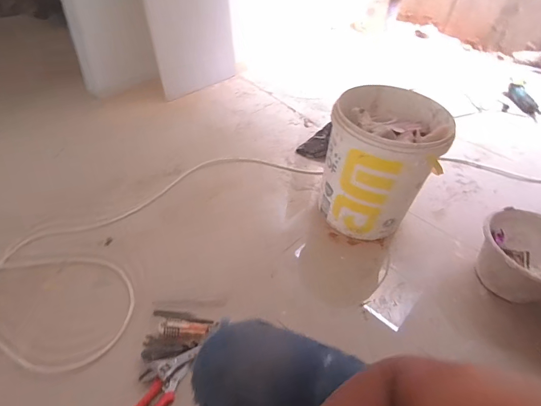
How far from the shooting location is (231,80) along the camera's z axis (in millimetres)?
1727

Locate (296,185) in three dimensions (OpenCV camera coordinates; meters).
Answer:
(0.092, -0.065, 1.233)

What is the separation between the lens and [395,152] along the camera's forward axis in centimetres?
81.4

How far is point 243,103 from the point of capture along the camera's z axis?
1.617m

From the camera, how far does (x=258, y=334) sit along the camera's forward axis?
0.453 metres

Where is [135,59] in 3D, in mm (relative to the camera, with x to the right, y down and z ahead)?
(-589, -623, 1449)

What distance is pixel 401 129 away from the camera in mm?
959

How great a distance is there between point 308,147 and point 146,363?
91.2 centimetres

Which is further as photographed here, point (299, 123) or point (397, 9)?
point (397, 9)

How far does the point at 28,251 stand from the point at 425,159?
1.061 metres

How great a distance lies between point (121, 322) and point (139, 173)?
0.588 m

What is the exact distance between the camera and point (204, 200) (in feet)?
3.664

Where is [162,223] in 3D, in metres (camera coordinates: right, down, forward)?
(-0.333, 0.061, 1.046)

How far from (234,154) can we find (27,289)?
0.778m

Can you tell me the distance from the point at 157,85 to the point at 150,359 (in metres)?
1.189

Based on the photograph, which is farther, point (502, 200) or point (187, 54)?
point (187, 54)

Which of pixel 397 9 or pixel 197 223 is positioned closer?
pixel 197 223

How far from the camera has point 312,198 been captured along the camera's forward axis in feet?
3.753

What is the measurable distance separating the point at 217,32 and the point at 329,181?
1059 mm

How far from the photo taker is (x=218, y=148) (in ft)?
4.408

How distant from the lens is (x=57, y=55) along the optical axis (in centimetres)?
215.7

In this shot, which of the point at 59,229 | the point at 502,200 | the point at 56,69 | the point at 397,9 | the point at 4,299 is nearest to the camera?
the point at 4,299

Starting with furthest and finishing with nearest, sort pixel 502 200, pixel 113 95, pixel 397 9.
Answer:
1. pixel 397 9
2. pixel 113 95
3. pixel 502 200
